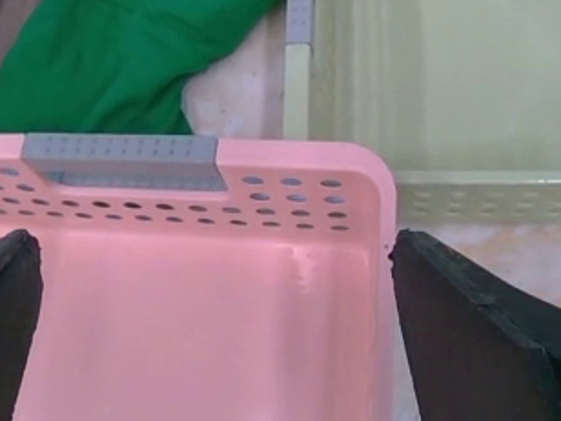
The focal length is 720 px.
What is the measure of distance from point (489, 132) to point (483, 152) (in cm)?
1.1

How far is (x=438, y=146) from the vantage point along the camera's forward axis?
372mm

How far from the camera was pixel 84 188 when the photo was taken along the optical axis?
29.5 centimetres

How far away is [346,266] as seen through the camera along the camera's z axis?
326 mm

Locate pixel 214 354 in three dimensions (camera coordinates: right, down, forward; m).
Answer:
(-0.030, 0.064, 0.326)

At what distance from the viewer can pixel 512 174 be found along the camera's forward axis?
0.923 ft

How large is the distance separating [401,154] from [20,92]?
0.214 m

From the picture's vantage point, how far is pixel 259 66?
404mm

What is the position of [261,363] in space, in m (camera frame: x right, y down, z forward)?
(-0.009, 0.067, 0.322)

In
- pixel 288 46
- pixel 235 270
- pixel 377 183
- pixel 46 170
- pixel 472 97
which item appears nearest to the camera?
pixel 377 183

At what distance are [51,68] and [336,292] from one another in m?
0.211

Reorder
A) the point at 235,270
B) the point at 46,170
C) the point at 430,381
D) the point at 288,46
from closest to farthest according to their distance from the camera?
the point at 430,381
the point at 46,170
the point at 288,46
the point at 235,270

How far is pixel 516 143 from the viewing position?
36.7 centimetres

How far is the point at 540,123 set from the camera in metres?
0.368

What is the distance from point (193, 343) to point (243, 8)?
180mm

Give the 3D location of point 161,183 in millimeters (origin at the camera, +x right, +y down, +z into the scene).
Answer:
(-47, -11, 281)

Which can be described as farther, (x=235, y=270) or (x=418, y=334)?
(x=235, y=270)

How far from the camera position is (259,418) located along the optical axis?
31.7cm

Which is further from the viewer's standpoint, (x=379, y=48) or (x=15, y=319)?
(x=379, y=48)

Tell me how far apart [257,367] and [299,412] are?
0.026 meters

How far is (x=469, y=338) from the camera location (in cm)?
10.8

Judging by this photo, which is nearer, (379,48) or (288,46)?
(288,46)
